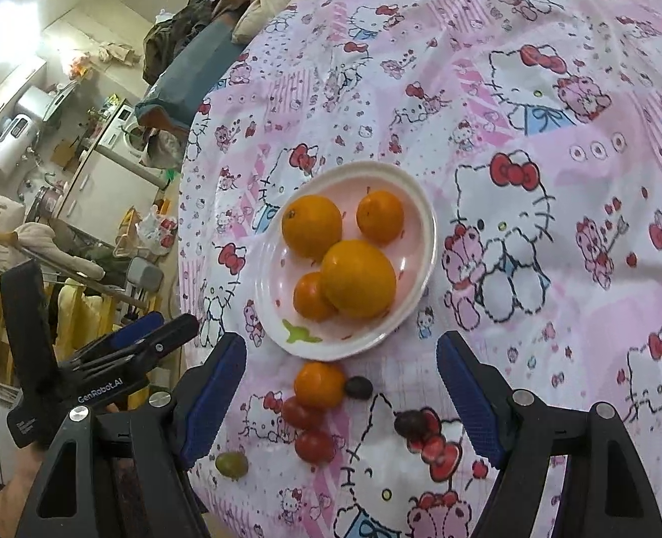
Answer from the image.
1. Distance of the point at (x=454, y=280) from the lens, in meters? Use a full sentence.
The point at (x=454, y=280) has a depth from the camera of 0.216m.
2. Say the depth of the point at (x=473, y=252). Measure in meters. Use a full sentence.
Relative to the camera, the point at (x=473, y=252) sits at a depth of 0.213m.
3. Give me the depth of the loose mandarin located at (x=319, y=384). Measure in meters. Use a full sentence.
The estimated depth of the loose mandarin located at (x=319, y=384) from the camera is 0.232m.
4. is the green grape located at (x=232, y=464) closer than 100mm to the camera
No.
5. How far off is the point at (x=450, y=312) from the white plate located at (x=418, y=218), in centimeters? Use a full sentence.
The distance from the white plate located at (x=418, y=218) to the point at (x=450, y=312) is 8.6cm.
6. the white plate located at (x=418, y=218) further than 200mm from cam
Yes.
